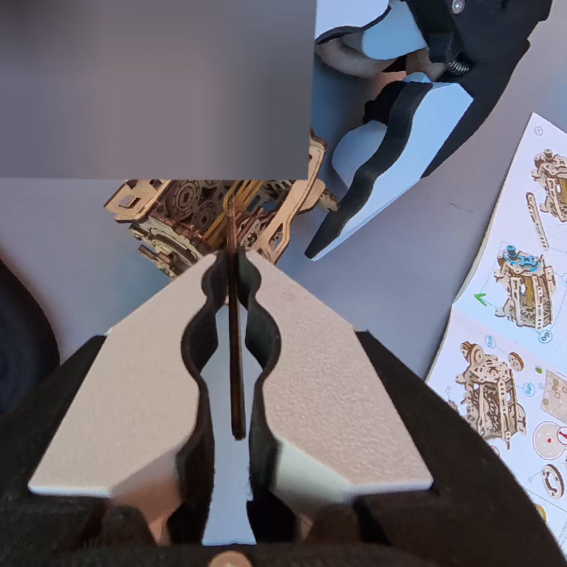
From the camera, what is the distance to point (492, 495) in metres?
0.067

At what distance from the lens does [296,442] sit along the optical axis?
71 millimetres

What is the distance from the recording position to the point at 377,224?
26.3 cm

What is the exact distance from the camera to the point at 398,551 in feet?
0.178

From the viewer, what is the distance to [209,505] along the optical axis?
0.207 metres

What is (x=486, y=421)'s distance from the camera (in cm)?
25.8

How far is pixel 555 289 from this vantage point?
28.3 centimetres

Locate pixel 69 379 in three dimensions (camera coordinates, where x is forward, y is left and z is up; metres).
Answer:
(0.079, 0.044, -0.020)

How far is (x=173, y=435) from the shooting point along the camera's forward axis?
7.0 centimetres

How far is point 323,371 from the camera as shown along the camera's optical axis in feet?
0.283
